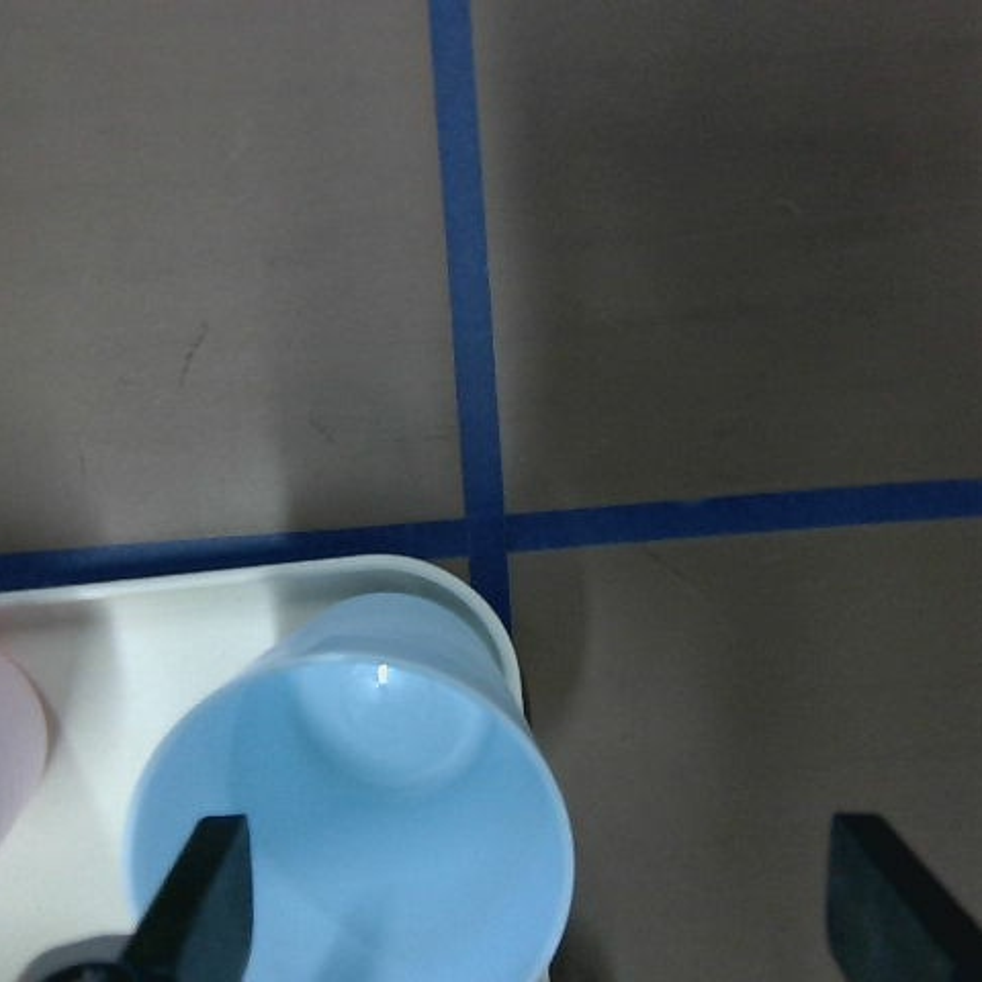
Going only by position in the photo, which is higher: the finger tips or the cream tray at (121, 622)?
The cream tray at (121, 622) is higher in the photo.
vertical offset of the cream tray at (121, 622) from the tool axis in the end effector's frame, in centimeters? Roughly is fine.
You'd move 2cm up.
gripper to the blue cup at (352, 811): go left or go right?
Confirmed: left.
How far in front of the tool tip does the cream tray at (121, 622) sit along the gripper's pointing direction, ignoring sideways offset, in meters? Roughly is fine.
Around 0.06m forward.
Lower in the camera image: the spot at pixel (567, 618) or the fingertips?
In the camera image, the fingertips appear lower than the spot at pixel (567, 618).
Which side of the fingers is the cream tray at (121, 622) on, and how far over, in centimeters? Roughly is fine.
Approximately 9cm to the left.
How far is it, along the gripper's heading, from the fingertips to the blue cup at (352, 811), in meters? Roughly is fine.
0.04m from the fingertips.
